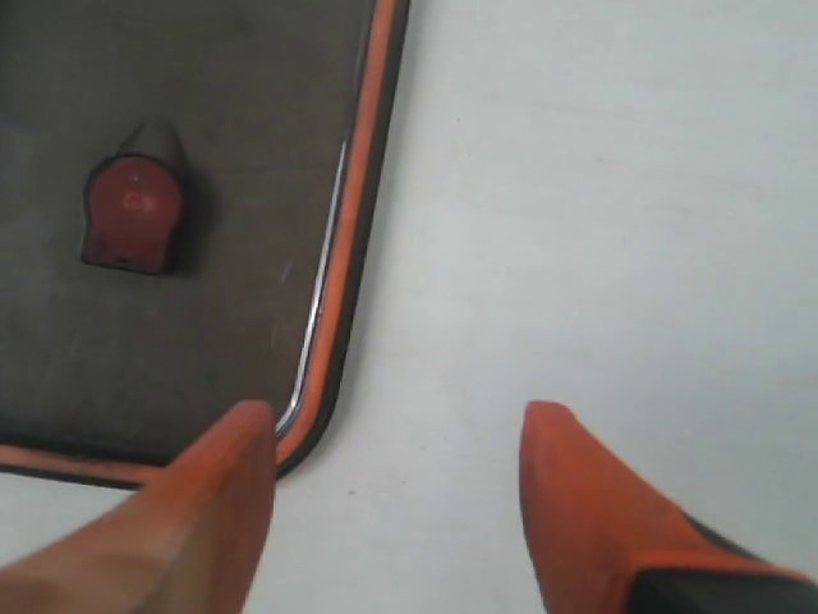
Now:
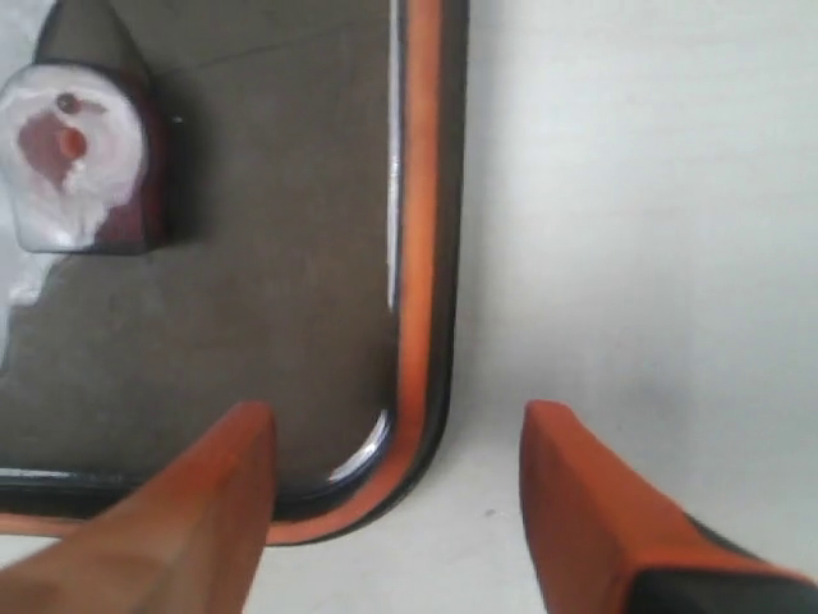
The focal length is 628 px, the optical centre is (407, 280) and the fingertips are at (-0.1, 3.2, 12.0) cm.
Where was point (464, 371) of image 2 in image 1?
[350, 377]
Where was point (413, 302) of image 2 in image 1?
[326, 323]
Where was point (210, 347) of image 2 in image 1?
[185, 346]
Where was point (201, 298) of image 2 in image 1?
[186, 312]
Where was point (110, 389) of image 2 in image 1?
[105, 368]
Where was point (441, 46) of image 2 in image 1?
[364, 181]
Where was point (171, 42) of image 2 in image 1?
[206, 157]
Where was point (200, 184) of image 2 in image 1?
[202, 240]
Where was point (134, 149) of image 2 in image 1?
[173, 210]
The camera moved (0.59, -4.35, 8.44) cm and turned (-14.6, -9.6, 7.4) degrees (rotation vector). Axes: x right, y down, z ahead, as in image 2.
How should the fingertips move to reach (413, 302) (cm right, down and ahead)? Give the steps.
Same point in image 1: (326, 323)
Lens distortion: small
Corrected for the turn = (326, 323) rotated by (14.6, 9.6, -7.4) degrees = (427, 165)
Shift in y = 165 - 302 = -137 px
Pixels from centre = 165 - 280 = -115 px
Depth = (focal length * move down - pixels from centre * move ahead) / shift = (628 * (-4.35) - (-115) * 8.44) / (-137) = (-2731.8 - (-970.6)) / (-137) = -1761.2 / (-137) = 12.9 cm
Right of the camera = (x - centre x) * depth / focal length = (413 - 407) * 12.9 / 628 = 0.1 cm
Down from the camera = (y - centre y) * depth / focal length = (302 - 280) * 12.9 / 628 = 0.5 cm
From the fingertips = (right, down, depth) - fingertips = (0.1, 0.5, 12.9) - (-0.1, 3.2, 12.0) = (0.2, -2.7, 0.9) cm
Between the fingers? no
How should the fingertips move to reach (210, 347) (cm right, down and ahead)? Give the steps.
Same point in image 1: (185, 346)
Lens distortion: small
Corrected for the turn = (185, 346) rotated by (14.6, 9.6, -7.4) degrees = (297, 206)
Shift in y = 206 - 347 = -141 px
Pixels from centre = 206 - 280 = -74 px
Depth = (focal length * move down - pixels from centre * move ahead) / shift = (628 * (-4.35) - (-74) * 8.44) / (-141) = (-2731.8 - (-624.56)) / (-141) = -2107.24 / (-141) = 14.9 cm
Right of the camera = (x - centre x) * depth / focal length = (210 - 407) * 14.9 / 628 = -4.7 cm
Down from the camera = (y - centre y) * depth / focal length = (347 - 280) * 14.9 / 628 = 1.6 cm
From the fingertips = (right, down, depth) - fingertips = (-4.7, 1.6, 14.9) - (-0.1, 3.2, 12.0) = (-4.6, -1.6, 2.9) cm
Between the fingers? no
